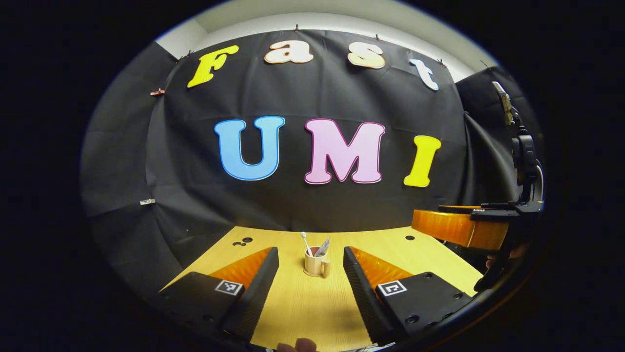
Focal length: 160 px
<question>Point (187, 192) vs point (370, 277): is the first one farther from the camera?</question>
<answer>yes</answer>
<question>Nearer to camera: point (217, 243), or point (325, 249)?</question>
<answer>point (325, 249)</answer>
<question>What depth would a depth sensor at the camera report for point (393, 174), in meters?</question>
<answer>0.692 m</answer>
<question>dist point (370, 277) to point (187, 116), in meters?</question>
<answer>0.965 m</answer>
<question>How far is point (187, 116) from me, looking through this camera, in meters?</question>
<answer>0.570 m</answer>
<question>Depth reading at point (345, 181), in meters?</question>
<answer>0.696 m</answer>
